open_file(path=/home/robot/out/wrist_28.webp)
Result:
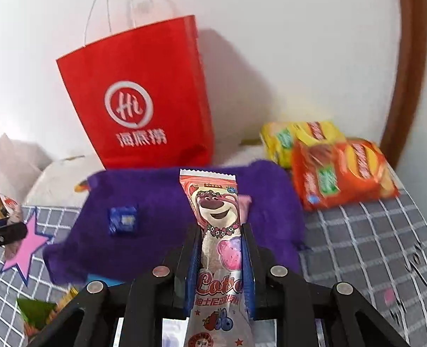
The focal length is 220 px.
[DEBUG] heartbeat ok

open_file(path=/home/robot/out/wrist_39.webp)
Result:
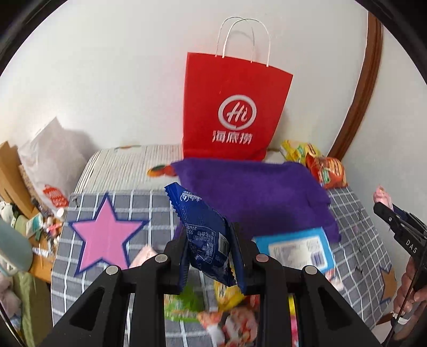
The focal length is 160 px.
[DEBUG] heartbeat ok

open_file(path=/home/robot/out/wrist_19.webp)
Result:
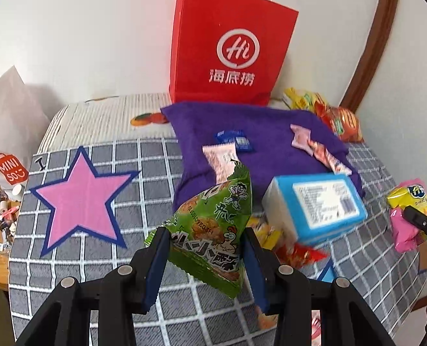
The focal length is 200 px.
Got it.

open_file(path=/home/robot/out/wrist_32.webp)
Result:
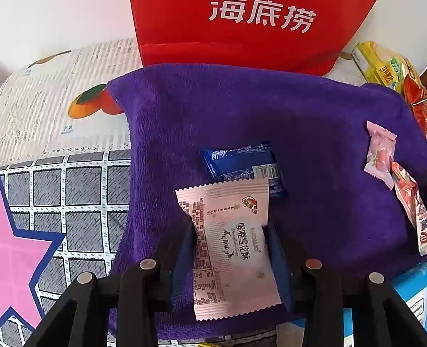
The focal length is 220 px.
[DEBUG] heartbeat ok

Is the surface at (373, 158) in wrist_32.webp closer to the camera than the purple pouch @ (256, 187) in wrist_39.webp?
Yes.
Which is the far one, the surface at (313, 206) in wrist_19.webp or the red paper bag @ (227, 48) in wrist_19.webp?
The red paper bag @ (227, 48) in wrist_19.webp.
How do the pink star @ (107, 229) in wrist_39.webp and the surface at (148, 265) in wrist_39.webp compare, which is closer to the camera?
The surface at (148, 265) in wrist_39.webp.
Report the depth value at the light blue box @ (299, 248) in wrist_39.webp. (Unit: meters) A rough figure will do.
0.23 metres.
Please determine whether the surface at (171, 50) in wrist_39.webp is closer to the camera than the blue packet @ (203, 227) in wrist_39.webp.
No.
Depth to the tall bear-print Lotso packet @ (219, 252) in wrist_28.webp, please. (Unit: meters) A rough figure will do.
0.10 metres.
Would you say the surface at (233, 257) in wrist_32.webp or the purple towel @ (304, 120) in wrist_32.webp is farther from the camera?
The purple towel @ (304, 120) in wrist_32.webp.
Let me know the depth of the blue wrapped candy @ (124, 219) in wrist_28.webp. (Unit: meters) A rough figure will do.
0.32 metres.
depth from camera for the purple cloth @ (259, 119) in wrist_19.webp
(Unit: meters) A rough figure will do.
0.41 metres.
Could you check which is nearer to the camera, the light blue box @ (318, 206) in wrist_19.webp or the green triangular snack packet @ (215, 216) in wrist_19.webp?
The green triangular snack packet.
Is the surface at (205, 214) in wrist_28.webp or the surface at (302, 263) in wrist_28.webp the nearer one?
The surface at (205, 214) in wrist_28.webp.
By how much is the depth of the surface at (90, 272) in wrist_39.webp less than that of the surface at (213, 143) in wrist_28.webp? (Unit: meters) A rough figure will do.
0.24 metres.
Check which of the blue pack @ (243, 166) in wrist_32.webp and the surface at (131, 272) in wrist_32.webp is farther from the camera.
The blue pack @ (243, 166) in wrist_32.webp.
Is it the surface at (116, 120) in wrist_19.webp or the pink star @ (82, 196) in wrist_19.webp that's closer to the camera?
The pink star @ (82, 196) in wrist_19.webp.
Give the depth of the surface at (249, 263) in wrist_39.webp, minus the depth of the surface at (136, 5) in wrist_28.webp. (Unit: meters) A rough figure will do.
-0.23 metres.
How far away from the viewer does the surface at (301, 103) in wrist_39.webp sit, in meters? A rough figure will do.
0.45 metres.
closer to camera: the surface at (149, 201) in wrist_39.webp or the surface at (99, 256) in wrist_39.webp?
The surface at (99, 256) in wrist_39.webp.
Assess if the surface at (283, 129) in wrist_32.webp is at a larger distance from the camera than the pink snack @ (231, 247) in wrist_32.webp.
Yes.
